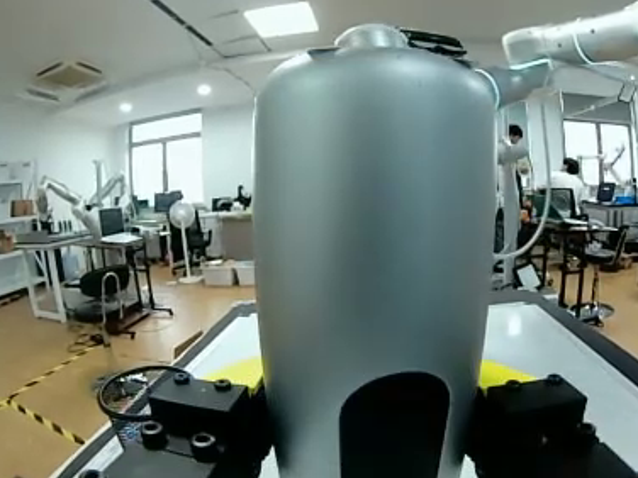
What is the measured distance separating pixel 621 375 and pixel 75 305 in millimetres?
2199

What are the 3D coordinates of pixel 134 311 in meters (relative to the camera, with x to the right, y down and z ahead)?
(-1.754, 0.677, 3.027)

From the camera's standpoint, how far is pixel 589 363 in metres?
0.35

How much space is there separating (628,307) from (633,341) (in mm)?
694

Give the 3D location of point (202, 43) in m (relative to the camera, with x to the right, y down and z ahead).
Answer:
(-1.290, -2.014, 3.231)

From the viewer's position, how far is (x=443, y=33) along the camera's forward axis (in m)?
3.18

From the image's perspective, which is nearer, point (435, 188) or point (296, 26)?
point (435, 188)

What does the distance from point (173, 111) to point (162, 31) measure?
2.83 meters

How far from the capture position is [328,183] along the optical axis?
2.65 inches

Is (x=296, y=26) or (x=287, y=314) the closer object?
(x=287, y=314)

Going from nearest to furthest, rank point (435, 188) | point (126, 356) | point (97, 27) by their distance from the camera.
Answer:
point (435, 188)
point (126, 356)
point (97, 27)

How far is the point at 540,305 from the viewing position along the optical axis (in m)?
0.59

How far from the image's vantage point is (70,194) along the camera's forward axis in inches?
102.09

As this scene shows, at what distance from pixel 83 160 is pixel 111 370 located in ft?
14.52

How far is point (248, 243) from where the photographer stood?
4203 mm

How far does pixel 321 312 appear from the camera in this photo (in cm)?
7.1

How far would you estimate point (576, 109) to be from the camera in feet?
14.02

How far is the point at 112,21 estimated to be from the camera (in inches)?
92.91

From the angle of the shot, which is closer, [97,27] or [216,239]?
[97,27]

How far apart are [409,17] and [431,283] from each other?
3617 mm

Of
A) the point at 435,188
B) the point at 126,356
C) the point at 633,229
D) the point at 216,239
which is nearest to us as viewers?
the point at 435,188

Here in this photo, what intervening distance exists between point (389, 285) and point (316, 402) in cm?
3.2

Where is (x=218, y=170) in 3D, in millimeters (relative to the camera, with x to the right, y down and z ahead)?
(-1654, -1089, 5591)
